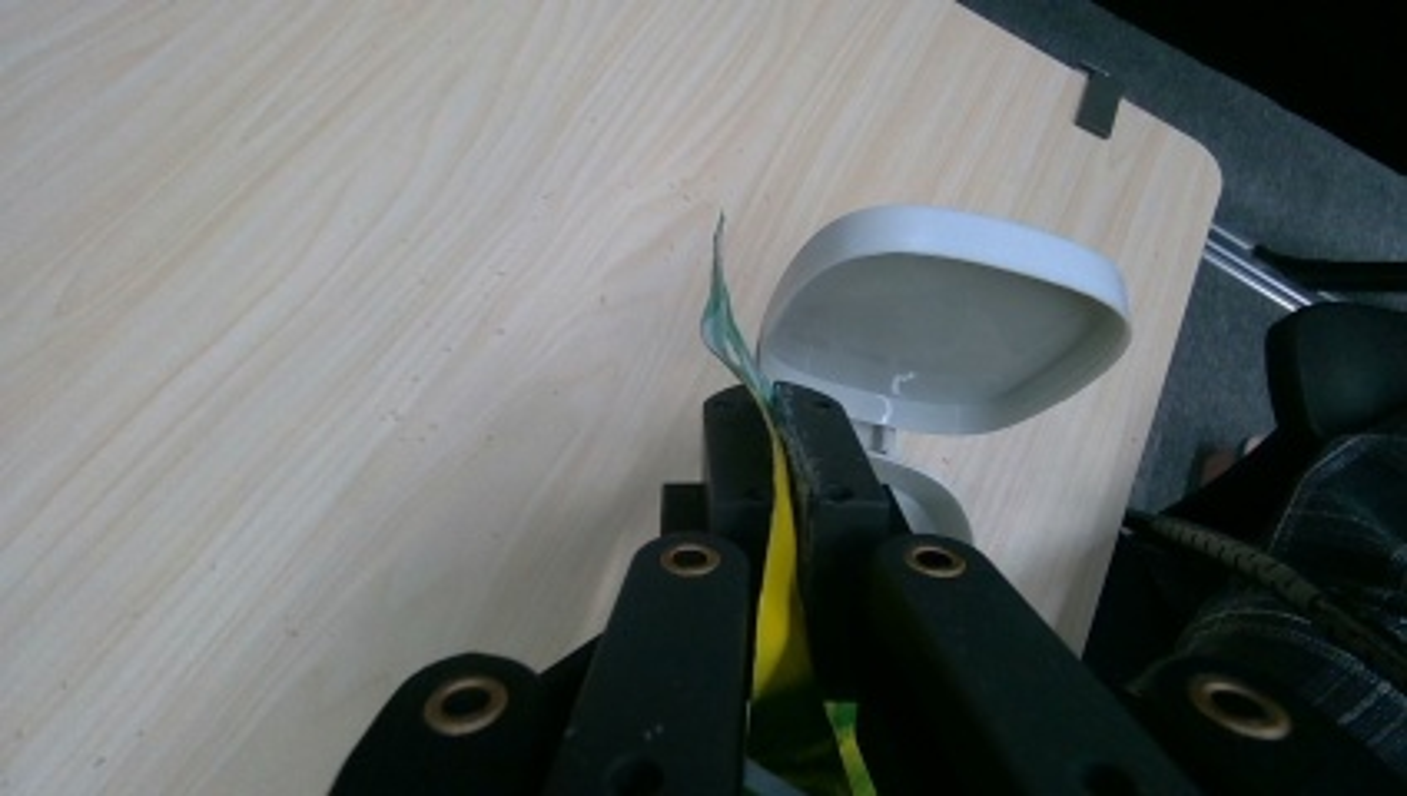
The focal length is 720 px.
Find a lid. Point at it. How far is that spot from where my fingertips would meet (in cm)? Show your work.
Where the fingertips would meet: at (765, 446), depth ≈ 11.4 cm
Lid: at (944, 320), depth ≈ 16.7 cm
Ahead = object depth − fingertip depth = 16.7 − 11.4 = 5.3 cm
Right of the fingertips ≈ 4.6 cm
Down from the fingertips ≈ -2.6 cm
Distance = √(ahead² + right² + down²) = √(5.3² + 4.6² + (-2.6)²) = 7.5 cm
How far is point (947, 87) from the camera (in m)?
0.394
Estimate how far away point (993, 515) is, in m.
0.313
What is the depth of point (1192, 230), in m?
0.391
